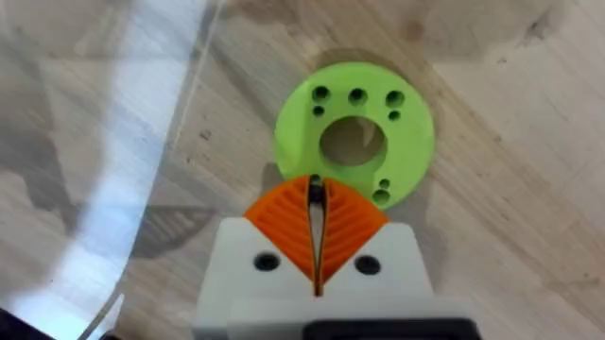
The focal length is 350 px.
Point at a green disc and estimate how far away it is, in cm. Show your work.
Pixel: (354, 89)
Opposite edges: (284, 107), (431, 153)
Apparent size = √((431 − 284)² + (153 − 107)²) = 154 px
Actual size ≈ 8.6 cm
Distance from the camera = focal length × actual size ÷ apparent size = 350 × 8.6 ÷ 154 = 19.5 cm
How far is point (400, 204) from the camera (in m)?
0.228
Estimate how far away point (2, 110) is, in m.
0.217
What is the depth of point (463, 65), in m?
0.191
